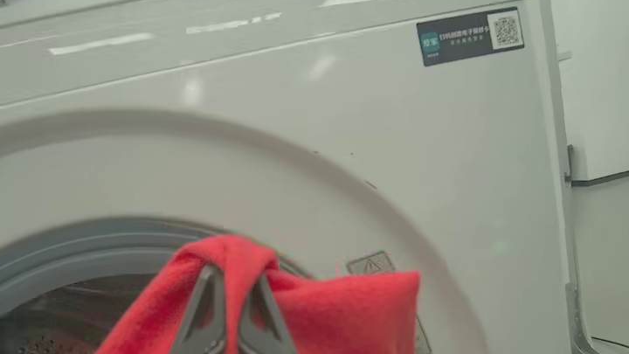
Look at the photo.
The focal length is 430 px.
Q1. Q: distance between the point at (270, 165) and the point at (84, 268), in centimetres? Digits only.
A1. 11.7

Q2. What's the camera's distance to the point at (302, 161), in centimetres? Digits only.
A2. 24.2

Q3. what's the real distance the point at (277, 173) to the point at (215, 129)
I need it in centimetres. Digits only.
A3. 4.2

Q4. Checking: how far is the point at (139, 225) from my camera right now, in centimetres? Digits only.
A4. 22.1

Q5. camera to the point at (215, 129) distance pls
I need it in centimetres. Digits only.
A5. 22.6

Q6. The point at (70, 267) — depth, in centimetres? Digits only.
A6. 20.8

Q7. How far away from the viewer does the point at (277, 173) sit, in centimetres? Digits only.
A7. 24.1

